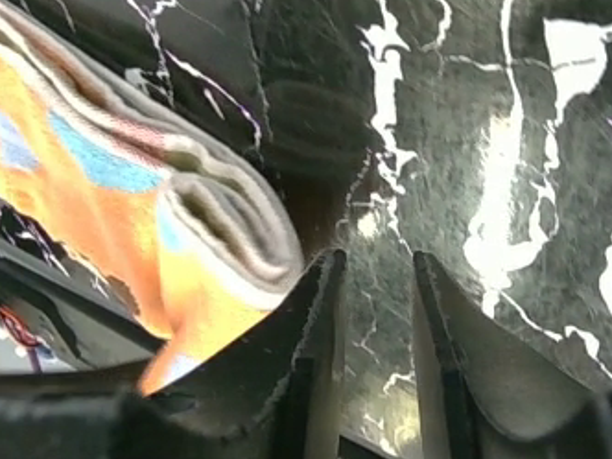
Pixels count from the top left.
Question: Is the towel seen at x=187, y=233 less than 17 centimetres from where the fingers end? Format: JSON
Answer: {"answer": true}

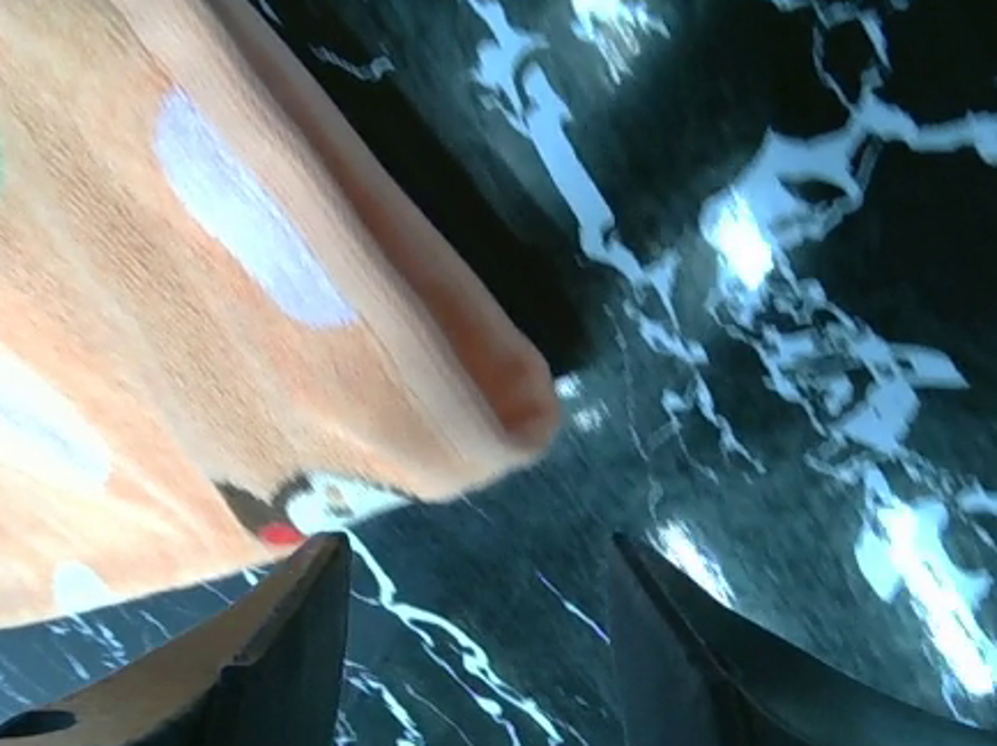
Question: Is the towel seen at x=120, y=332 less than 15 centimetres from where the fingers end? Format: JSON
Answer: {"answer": true}

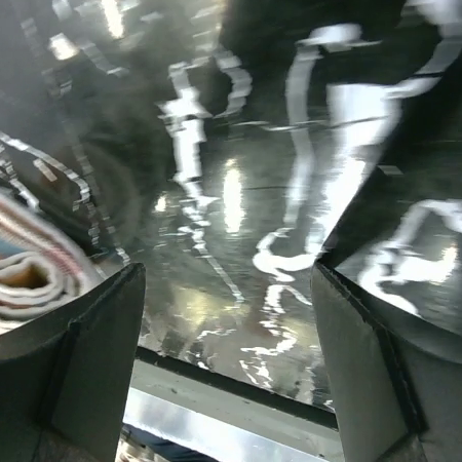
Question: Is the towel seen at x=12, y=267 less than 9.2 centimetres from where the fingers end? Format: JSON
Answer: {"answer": false}

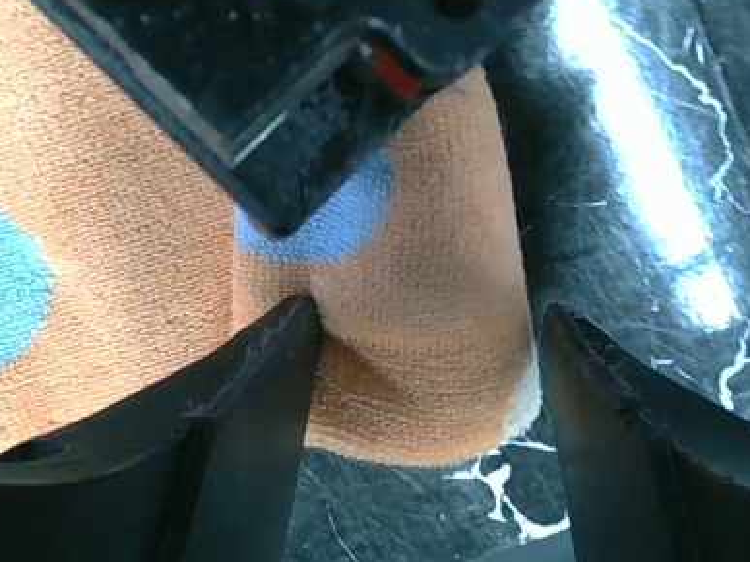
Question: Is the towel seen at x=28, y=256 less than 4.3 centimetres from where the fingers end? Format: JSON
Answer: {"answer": false}

